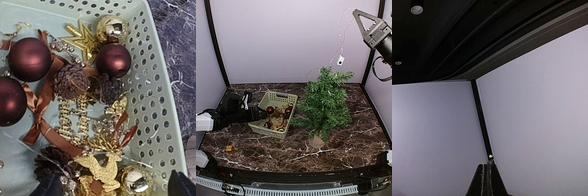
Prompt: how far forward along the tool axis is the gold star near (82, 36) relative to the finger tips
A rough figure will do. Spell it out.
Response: twenty-two centimetres

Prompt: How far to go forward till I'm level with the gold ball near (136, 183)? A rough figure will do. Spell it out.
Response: eight centimetres

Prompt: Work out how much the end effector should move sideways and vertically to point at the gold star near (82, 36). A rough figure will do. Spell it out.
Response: five centimetres to the left / two centimetres up

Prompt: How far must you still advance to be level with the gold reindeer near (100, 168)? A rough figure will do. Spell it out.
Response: eight centimetres

